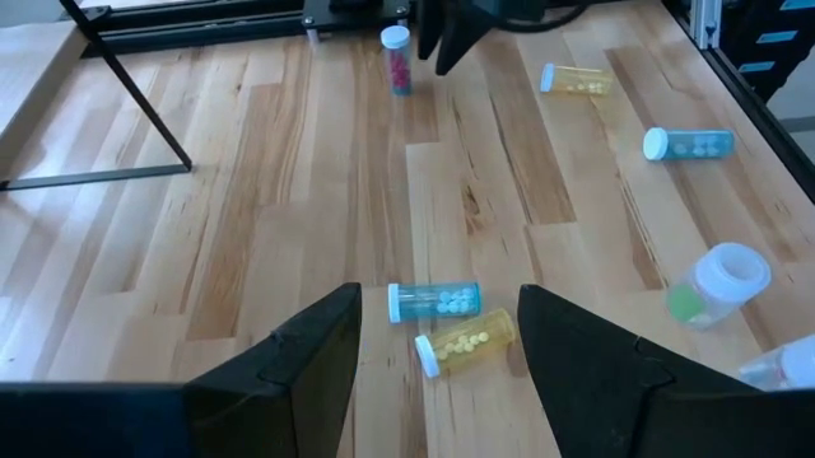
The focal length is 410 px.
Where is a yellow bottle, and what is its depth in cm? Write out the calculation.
Position in the image: (460, 344)
Edge pixels: (460, 323), (473, 361)
Size in the image = √((473 - 460)² + (361 - 323)²) = 40 px
Actual size ≈ 2.6 cm
Depth = focal length × actual size / size in the image = 410 × 2.6 / 40 = 26.6 cm
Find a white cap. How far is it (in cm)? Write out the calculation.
Position in the image: (655, 141)
Edge pixels: (655, 127), (655, 159)
Size in the image = 159 - 127 = 32 px
Actual size ≈ 2.6 cm
Depth = focal length × actual size / size in the image = 410 × 2.6 / 32 = 33.3 cm
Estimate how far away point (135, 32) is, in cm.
50.1
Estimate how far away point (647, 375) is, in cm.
6.2
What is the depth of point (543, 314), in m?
0.09
